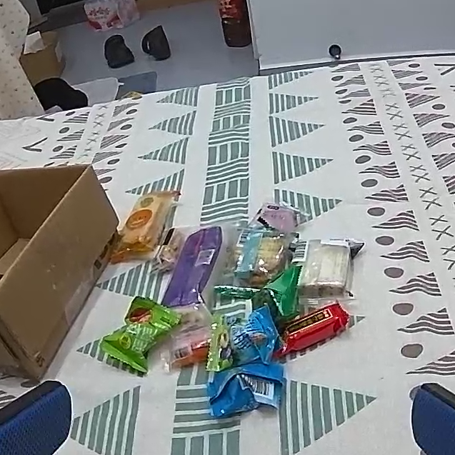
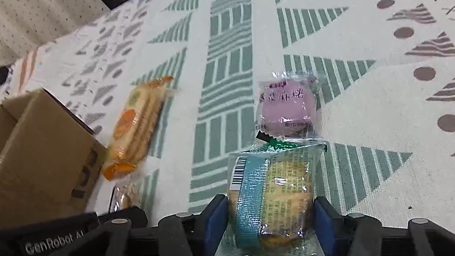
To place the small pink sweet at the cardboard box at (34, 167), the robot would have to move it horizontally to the left in the image.
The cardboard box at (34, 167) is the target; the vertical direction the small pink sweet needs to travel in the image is down.
